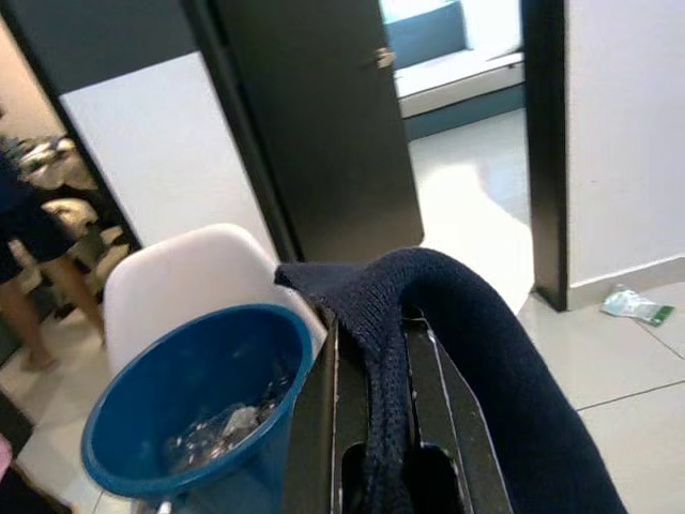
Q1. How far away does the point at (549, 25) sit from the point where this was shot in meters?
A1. 1.034 m.

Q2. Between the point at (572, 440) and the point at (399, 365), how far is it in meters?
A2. 0.062 m.

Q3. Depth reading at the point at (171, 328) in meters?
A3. 0.755 m.

